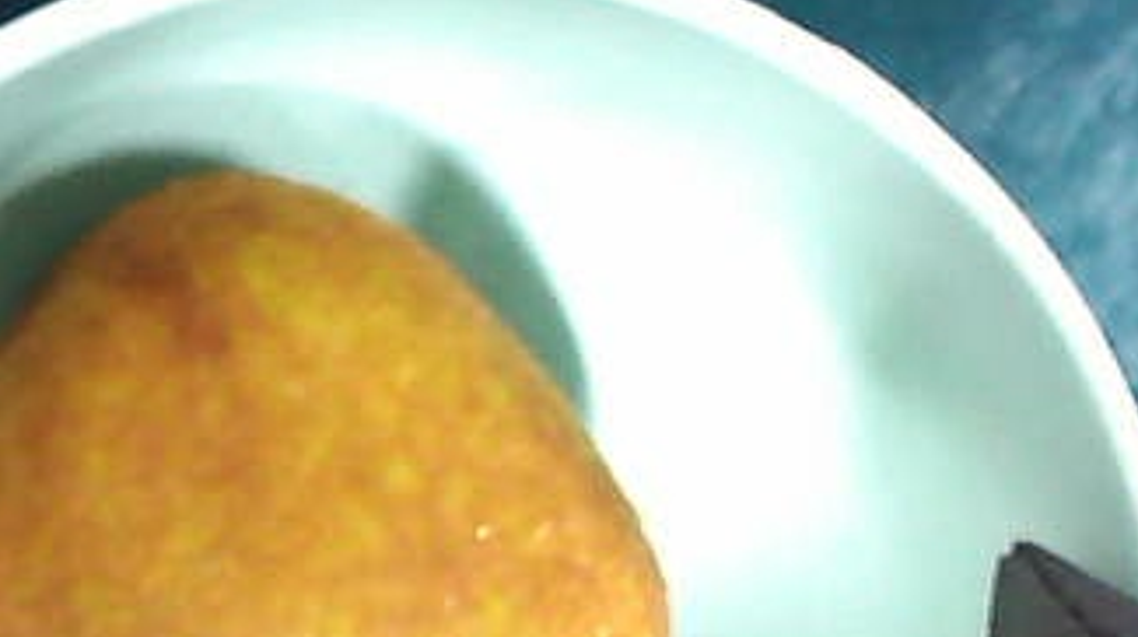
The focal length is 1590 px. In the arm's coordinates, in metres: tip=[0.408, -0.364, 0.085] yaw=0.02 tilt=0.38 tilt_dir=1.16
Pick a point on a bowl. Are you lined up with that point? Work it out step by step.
Bowl: at (835, 369)
Going straight down, the gripper lands at: (416, 579)
Offset right in the image ≈ 0.045 m
Offset up in the image ≈ 0.013 m
Image right, in the arm's axes = (cos(yaw), sin(yaw)) = (cos(0.02), sin(0.02)) = (1.000, 0.020)
Image up, in the arm's axes = (-sin(yaw), cos(yaw)) = (-0.020, 1.000)
Move = offset right × image right + offset up × image up = 0.045 × (1.000, 0.020) + 0.013 × (-0.020, 1.000) = (0.045, 0.014) m
Goal = tip + move = (0.408, -0.364) + (0.045, 0.014) = (0.453, -0.350) m
Distance to move = √(0.045² + 0.014²) = 0.047 m
Lined up (within 0.02 m)? 0.047 ≥ 0.02, so no
